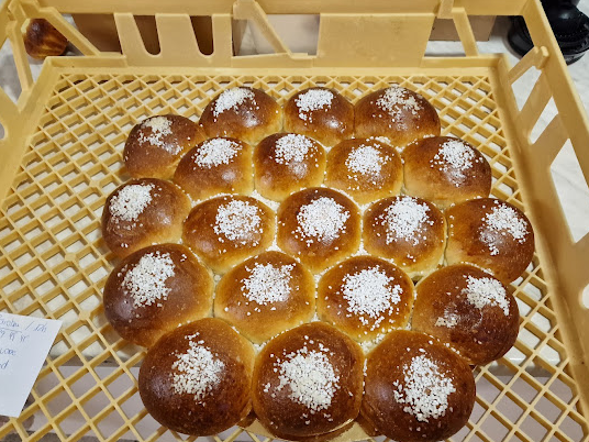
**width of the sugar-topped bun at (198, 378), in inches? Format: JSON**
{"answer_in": 3.7}

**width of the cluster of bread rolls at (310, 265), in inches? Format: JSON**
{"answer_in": 14.6}

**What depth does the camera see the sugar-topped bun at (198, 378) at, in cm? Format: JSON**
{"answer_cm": 53.6}

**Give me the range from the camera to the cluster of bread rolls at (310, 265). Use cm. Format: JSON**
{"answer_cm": 60.5}

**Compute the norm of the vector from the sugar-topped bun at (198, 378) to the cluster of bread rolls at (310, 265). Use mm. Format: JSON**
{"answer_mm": 146}

